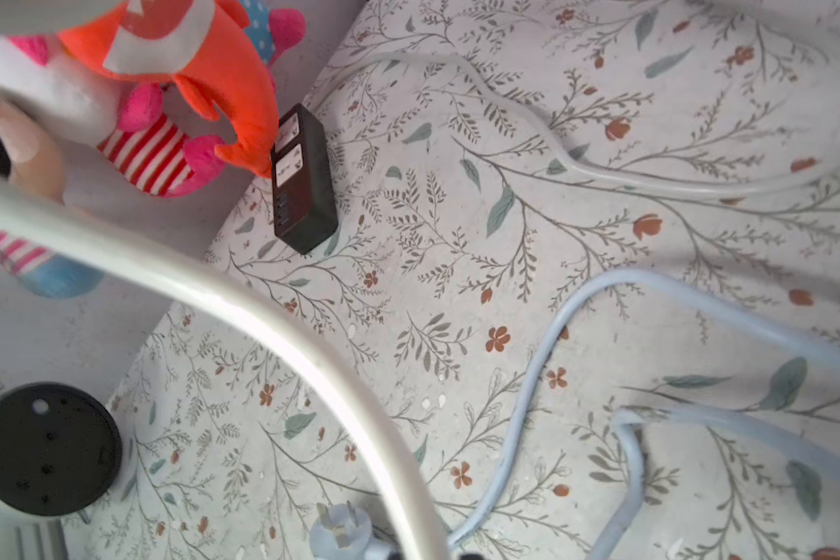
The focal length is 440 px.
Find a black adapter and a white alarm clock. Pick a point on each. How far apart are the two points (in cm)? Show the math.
Black adapter: pixel (303, 181), depth ≈ 40.6 cm
White alarm clock: pixel (14, 452), depth ≈ 37.2 cm
Offset across the image ≈ 32.4 cm
Depth offset = 40.6 - 37.2 = 3.4 cm
Straight-line distance = sqrt(offset across the image^2 + depth offset^2) = sqrt(32.4^2 + 3.4^2) = 32.6 cm
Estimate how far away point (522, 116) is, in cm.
33.4
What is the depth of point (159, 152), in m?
0.44
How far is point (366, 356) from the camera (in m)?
0.33
